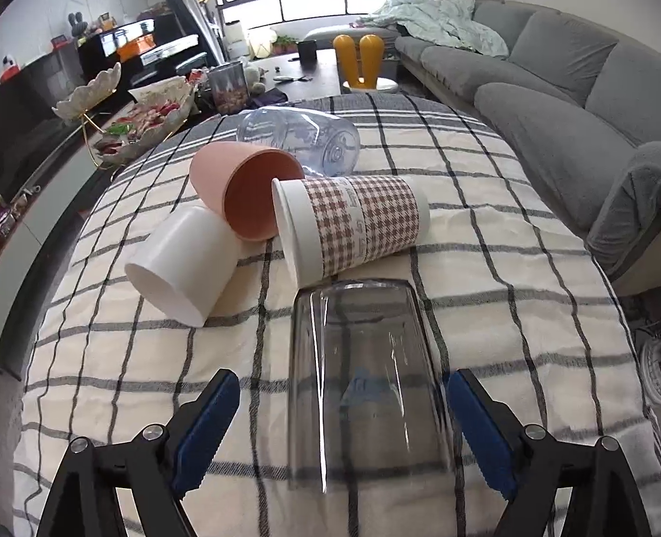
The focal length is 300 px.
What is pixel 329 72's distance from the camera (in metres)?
0.90

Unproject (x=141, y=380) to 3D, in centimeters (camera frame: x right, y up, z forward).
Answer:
(-13.7, -7.7, 16.8)

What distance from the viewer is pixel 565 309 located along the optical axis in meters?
0.16

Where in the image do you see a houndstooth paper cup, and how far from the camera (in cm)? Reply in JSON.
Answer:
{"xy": [352, 227], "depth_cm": 16.6}

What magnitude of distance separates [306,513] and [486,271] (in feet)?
0.64

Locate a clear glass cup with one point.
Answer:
(366, 390)

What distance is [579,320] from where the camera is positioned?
157 millimetres

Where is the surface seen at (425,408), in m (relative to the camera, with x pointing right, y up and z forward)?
(0.052, -0.075, 0.141)

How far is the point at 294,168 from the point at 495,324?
0.599 ft

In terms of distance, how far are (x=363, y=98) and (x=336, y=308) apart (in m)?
0.39

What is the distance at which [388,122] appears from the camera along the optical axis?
35.0cm

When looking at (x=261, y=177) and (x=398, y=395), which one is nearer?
(x=398, y=395)

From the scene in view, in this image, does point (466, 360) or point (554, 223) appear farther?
point (554, 223)

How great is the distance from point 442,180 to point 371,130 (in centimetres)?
12.7

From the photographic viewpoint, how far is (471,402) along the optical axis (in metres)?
0.08

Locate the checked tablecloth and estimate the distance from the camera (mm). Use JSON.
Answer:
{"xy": [515, 275], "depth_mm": 188}

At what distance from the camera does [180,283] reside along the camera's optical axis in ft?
0.50

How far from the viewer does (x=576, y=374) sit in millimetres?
135

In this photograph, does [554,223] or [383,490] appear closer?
[383,490]

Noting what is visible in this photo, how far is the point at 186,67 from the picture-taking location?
1960mm
